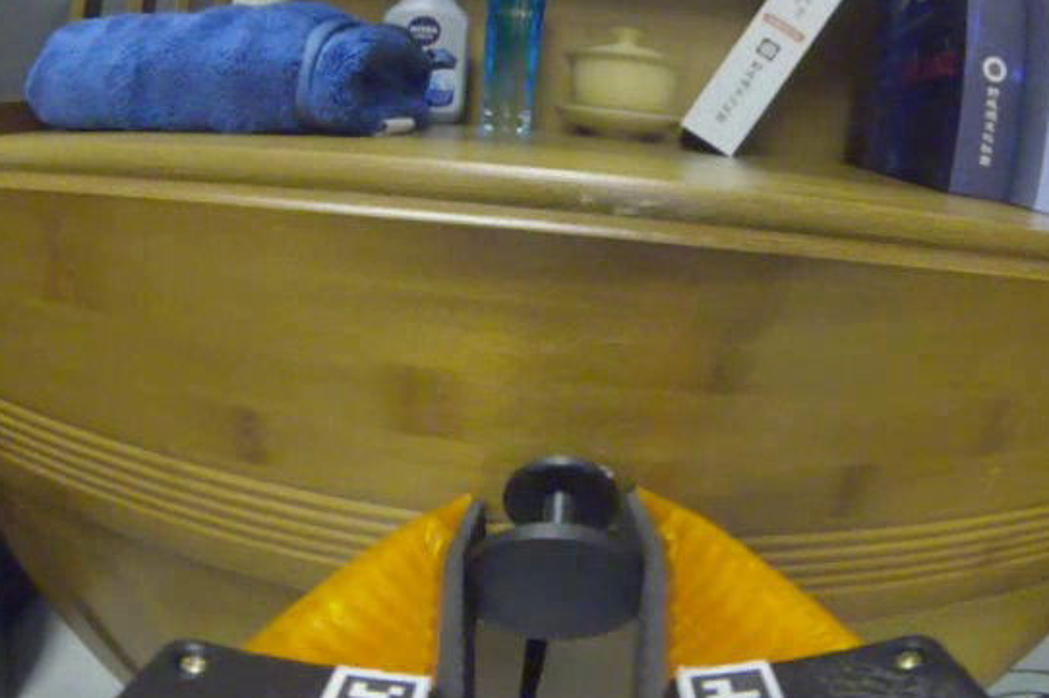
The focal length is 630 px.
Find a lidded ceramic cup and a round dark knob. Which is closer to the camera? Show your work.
Lidded ceramic cup: pixel (622, 80), depth ≈ 36.2 cm
Round dark knob: pixel (558, 563), depth ≈ 11.2 cm
Compare the depths: 11.2 < 36.2
Closer: round dark knob
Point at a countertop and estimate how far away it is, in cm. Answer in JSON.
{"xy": [583, 171], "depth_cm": 14.9}
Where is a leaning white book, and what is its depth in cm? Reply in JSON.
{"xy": [802, 0], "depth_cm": 28.6}
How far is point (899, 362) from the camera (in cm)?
14.7
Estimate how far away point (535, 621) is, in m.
0.11
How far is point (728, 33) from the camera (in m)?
0.45
